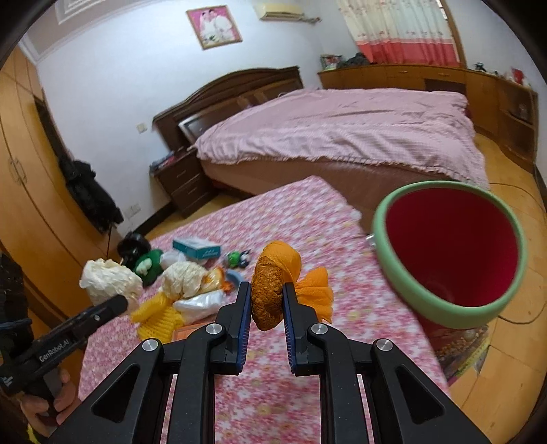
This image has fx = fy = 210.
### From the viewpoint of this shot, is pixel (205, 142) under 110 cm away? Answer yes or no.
No.

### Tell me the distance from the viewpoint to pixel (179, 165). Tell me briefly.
163.1 cm, roughly.

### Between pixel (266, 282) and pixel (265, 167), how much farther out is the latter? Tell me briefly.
Approximately 97.2 cm.

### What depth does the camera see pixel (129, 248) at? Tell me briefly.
41.6 cm, roughly.

